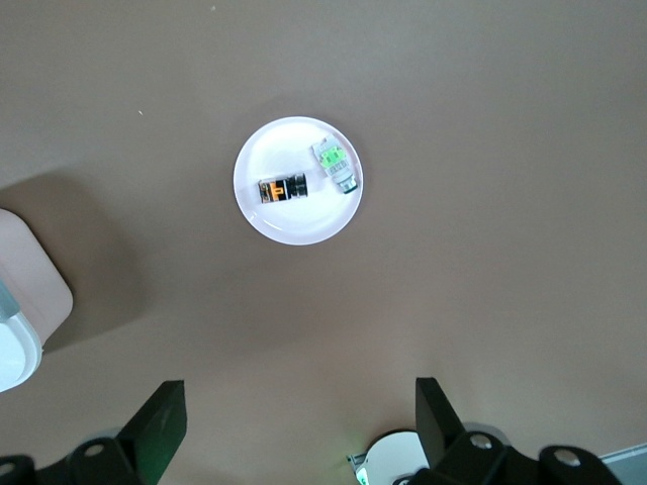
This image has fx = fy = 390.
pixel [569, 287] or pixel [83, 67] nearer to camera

pixel [83, 67]

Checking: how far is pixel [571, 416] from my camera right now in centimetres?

75.1 cm

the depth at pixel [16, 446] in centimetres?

70.4 cm

